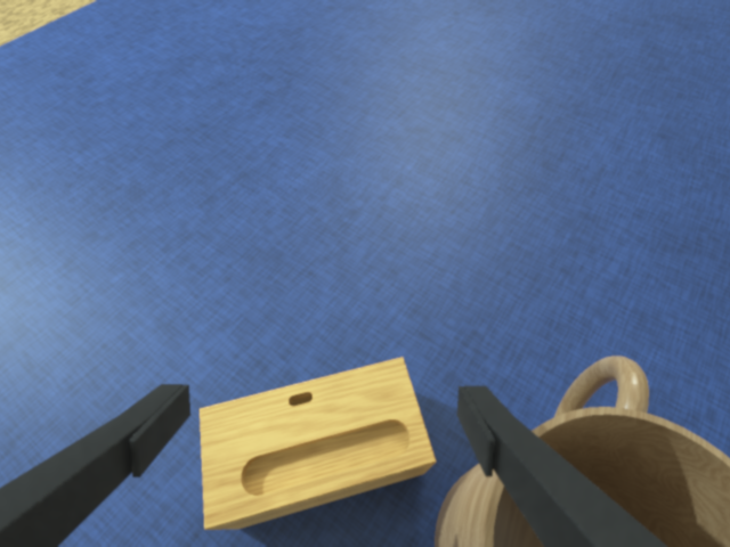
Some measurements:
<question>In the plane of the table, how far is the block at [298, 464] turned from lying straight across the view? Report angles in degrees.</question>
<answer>14 deg</answer>
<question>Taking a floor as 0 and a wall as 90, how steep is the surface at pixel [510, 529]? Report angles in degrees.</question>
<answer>0 deg</answer>
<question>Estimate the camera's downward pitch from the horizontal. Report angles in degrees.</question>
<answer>58 deg</answer>
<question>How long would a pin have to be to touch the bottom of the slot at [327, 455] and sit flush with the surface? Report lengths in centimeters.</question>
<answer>0.6 cm</answer>
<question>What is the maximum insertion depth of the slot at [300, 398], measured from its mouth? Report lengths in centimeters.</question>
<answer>0.8 cm</answer>
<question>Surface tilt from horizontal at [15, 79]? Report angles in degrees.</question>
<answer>0 deg</answer>
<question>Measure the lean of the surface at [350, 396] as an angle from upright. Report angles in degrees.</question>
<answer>90 deg</answer>
